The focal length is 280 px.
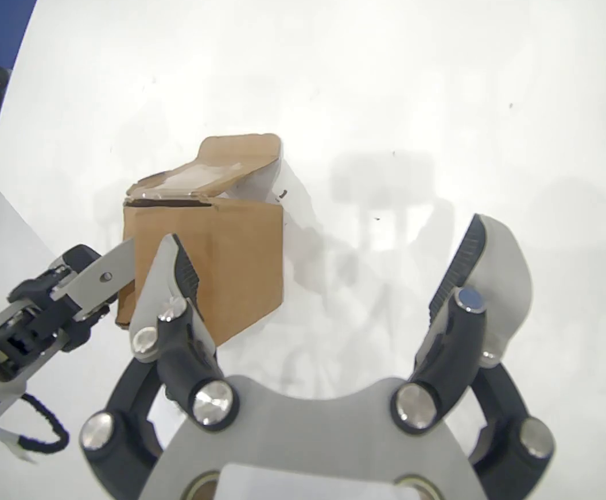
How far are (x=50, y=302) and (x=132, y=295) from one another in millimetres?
41

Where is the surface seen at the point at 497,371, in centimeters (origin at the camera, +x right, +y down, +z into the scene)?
(5.7, 3.5, 8.0)

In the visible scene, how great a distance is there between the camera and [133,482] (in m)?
0.063

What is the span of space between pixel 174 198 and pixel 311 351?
0.498 feet

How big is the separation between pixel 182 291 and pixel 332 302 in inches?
5.26

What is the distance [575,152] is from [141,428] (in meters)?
0.244

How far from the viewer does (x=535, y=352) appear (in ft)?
0.560

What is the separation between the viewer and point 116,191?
287 mm

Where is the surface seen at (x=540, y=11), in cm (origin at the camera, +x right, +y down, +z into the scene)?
(15.1, -15.0, 14.3)

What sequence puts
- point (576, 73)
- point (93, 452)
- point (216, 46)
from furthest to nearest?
point (216, 46) → point (576, 73) → point (93, 452)

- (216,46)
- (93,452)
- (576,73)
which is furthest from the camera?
(216,46)

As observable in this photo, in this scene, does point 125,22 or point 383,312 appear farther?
point 125,22

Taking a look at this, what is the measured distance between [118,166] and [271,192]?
185mm

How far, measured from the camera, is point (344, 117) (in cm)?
19.5

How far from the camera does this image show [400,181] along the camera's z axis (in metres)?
0.187

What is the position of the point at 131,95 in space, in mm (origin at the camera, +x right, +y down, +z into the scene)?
(-178, -160, 268)

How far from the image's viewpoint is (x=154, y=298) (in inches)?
3.58

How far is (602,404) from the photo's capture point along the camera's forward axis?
0.524 feet

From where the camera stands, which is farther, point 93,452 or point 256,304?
point 256,304

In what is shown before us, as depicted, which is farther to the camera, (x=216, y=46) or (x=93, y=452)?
(x=216, y=46)

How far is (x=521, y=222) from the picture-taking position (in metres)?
0.164

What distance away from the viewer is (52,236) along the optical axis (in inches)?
13.30

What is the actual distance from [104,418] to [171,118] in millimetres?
256
